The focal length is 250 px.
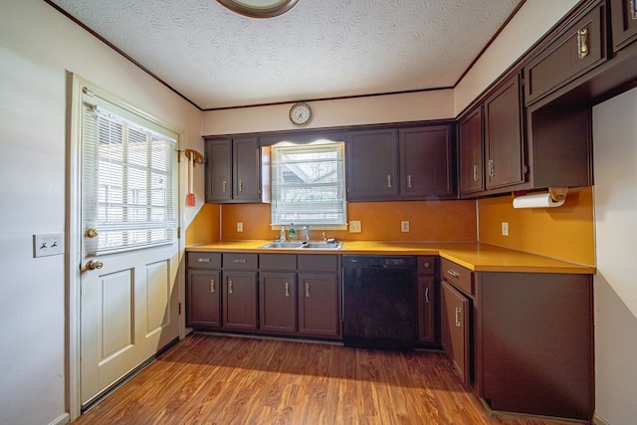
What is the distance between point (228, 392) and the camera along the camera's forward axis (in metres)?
1.71

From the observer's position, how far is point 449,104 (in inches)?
95.8

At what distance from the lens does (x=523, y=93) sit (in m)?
1.54

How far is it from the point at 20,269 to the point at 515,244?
3251 mm

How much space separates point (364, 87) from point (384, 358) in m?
2.47

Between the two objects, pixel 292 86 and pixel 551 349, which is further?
pixel 292 86

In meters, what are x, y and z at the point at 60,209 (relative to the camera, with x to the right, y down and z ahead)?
(-1.51, -0.02, 1.45)

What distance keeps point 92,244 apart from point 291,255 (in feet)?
4.70

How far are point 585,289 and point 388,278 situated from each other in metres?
1.19

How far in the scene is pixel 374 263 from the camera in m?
2.21

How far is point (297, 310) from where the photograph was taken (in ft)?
7.67

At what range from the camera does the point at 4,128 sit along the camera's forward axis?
1.23 m

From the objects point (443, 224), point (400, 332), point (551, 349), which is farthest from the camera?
point (443, 224)

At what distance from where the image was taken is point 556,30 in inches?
49.9

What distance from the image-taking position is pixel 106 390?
1.70 metres

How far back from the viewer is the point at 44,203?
4.52ft

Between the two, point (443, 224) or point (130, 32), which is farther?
point (443, 224)

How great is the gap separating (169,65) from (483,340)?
3.01 m

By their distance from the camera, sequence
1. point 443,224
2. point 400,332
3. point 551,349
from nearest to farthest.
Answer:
1. point 551,349
2. point 400,332
3. point 443,224

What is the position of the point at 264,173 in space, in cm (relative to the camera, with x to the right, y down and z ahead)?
(-61, -44, 281)

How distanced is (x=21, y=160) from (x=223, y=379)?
1.81 m

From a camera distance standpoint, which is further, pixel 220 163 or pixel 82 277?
pixel 220 163

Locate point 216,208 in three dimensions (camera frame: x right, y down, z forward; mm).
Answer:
(-1266, -49, 3086)
